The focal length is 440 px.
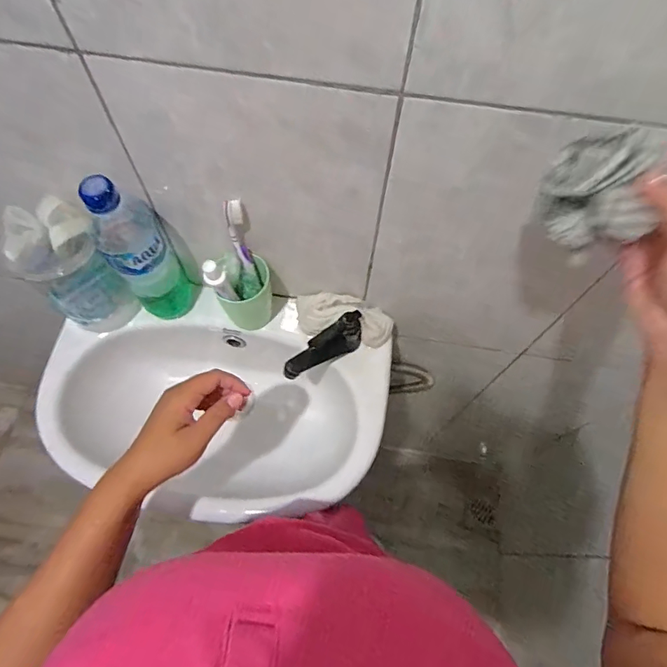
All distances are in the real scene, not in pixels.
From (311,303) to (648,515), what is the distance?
407 millimetres

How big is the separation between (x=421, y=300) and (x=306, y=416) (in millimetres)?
238

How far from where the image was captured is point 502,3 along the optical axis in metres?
0.267

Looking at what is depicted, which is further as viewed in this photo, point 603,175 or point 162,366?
point 162,366

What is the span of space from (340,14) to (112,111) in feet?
0.737

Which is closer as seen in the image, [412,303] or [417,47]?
[417,47]

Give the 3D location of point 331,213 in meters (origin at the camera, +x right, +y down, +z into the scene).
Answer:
(-0.002, -0.127, 0.468)

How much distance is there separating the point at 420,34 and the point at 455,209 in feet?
0.546

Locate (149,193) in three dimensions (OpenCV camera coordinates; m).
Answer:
(-0.197, -0.151, 0.476)

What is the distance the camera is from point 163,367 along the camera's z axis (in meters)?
0.631

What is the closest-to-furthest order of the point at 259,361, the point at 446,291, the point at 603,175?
the point at 603,175
the point at 446,291
the point at 259,361

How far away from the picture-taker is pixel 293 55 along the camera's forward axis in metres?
0.312

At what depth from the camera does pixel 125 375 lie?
0.605 metres

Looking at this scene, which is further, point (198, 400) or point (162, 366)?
point (162, 366)

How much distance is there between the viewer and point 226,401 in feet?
1.332

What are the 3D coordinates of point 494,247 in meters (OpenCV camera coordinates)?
(0.168, -0.090, 0.465)

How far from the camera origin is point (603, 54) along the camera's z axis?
11.06 inches

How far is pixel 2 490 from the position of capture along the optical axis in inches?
52.97

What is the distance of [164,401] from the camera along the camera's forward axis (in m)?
0.403

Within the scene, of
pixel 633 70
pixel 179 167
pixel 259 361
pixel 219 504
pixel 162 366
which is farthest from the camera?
pixel 259 361

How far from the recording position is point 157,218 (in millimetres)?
510

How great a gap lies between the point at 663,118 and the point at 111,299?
0.610m

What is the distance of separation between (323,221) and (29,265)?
312 millimetres
